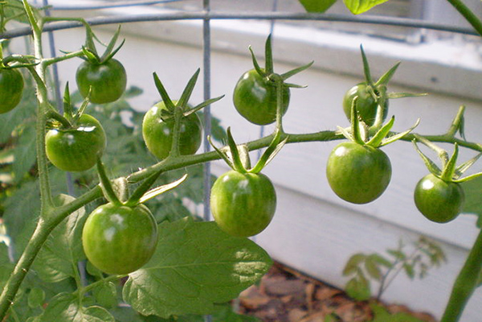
Any idea how wide the green tomato near column 120, row 237 is?
2.1 centimeters
what depth is the green tomato near column 120, row 237 at
20.3 centimeters
which one closer to camera, the green sepal near column 161, row 189 or the tomato leaf near column 194, row 270?
the green sepal
What is the true 3D distance from the tomato leaf near column 194, row 270 to the green tomato near column 120, row 237?
9.1 centimeters
How wide must the gripper open to fit around the tomato leaf near column 194, row 270?
3.6 centimeters
